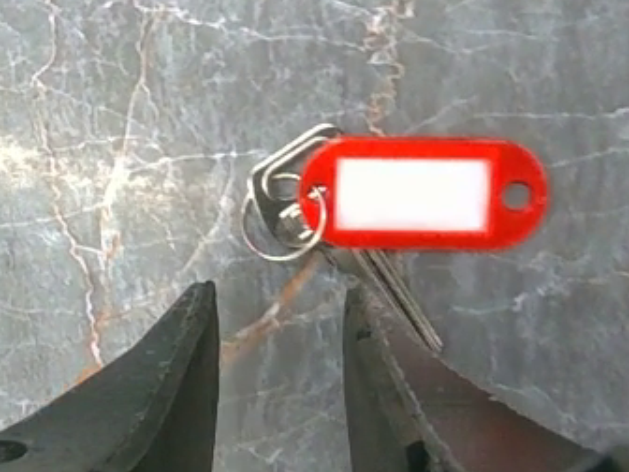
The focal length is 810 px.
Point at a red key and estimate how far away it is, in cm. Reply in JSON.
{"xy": [416, 193], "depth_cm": 16.0}
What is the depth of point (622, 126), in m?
0.158
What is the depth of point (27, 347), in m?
0.175
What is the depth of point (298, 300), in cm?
16.8
